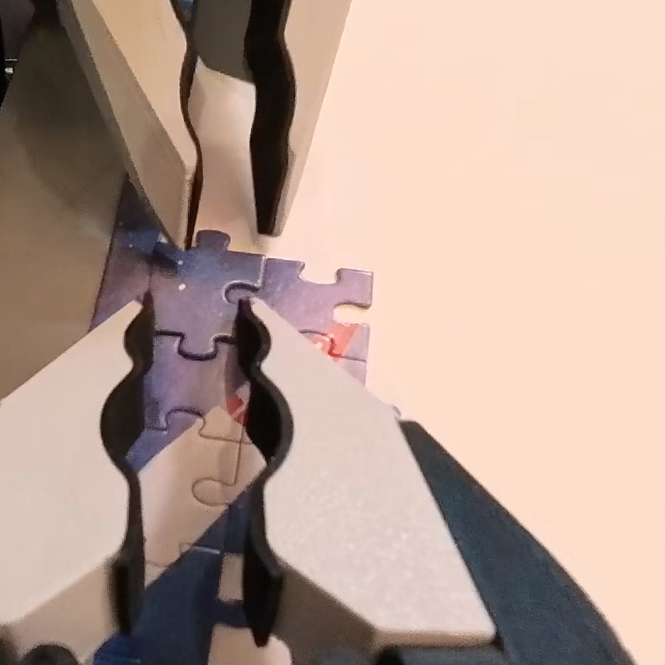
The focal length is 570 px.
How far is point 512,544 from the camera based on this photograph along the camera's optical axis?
0.261 ft

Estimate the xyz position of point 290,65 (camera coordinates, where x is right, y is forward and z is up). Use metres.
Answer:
(-0.012, 0.140, 0.064)

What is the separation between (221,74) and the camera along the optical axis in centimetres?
17.2

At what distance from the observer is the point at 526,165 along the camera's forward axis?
0.654ft

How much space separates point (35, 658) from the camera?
0.053 m

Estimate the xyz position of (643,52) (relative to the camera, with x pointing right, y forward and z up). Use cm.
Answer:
(9.8, 22.6, 9.4)

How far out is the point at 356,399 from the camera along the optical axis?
0.333 ft

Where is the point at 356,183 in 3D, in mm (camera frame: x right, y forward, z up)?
(5, 183, 45)

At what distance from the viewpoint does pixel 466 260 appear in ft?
0.601

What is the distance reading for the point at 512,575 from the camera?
0.075 meters

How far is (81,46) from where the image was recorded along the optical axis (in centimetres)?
11.8

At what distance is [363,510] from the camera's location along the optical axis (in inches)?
3.13

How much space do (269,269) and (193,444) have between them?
55 millimetres
